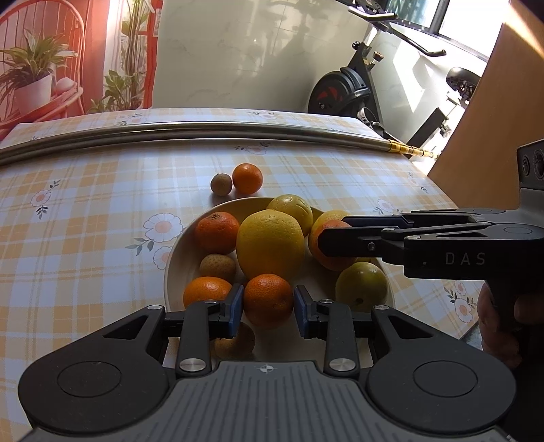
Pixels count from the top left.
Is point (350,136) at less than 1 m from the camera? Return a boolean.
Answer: True
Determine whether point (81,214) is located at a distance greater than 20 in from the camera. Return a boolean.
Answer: False
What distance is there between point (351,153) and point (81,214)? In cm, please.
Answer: About 45.2 cm.
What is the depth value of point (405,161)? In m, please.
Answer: About 0.525 m.
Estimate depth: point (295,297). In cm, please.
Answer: About 13.7 cm.
